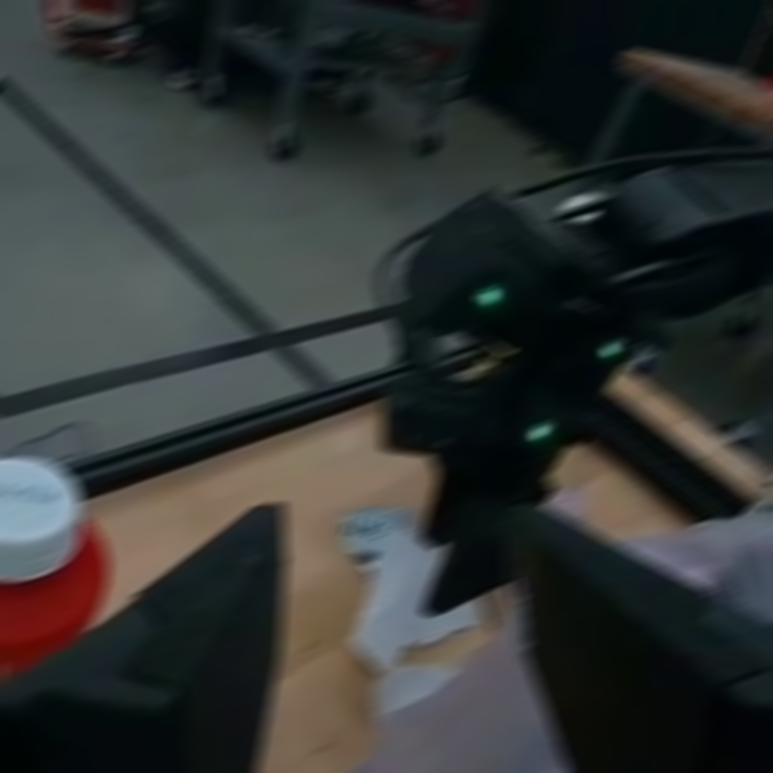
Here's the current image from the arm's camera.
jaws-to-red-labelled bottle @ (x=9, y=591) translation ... left 11.9 cm / down 8.2 cm / forward 11.0 cm
